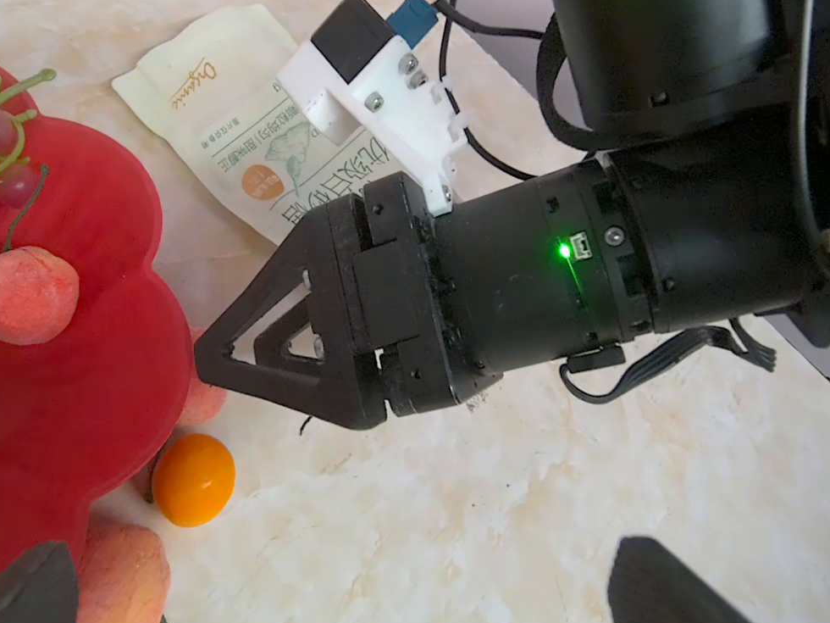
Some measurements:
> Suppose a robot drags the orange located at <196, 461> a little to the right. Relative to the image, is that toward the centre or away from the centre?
Toward the centre
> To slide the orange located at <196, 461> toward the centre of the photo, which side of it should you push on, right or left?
Left
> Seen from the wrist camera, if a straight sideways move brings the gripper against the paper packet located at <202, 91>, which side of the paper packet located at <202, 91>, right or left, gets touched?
Right
